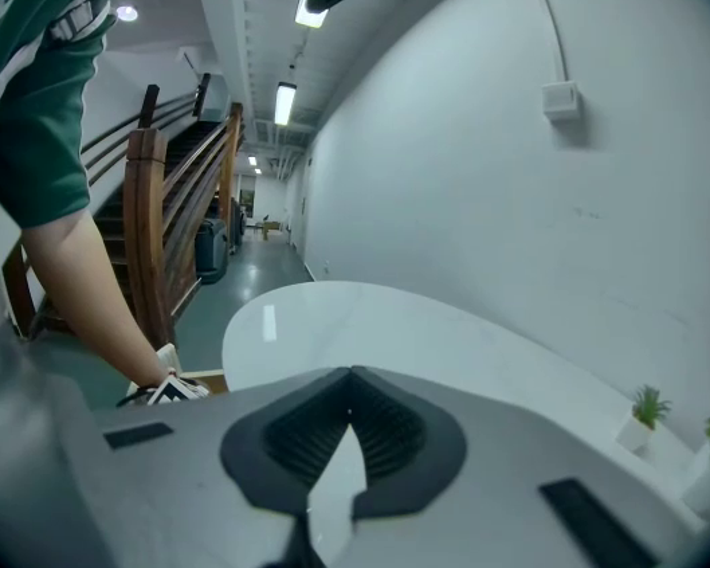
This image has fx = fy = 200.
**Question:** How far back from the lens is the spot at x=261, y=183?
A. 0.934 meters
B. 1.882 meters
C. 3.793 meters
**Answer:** C

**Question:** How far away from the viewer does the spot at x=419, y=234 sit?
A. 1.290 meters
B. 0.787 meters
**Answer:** B

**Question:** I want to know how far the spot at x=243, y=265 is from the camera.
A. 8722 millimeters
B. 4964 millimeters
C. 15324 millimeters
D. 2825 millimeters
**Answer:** D

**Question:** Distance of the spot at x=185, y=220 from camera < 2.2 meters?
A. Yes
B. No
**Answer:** A

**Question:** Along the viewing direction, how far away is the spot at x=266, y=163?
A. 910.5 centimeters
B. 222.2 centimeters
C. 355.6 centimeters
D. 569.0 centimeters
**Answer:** C

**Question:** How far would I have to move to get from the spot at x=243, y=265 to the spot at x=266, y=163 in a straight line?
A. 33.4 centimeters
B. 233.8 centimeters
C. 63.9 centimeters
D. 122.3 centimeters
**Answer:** B

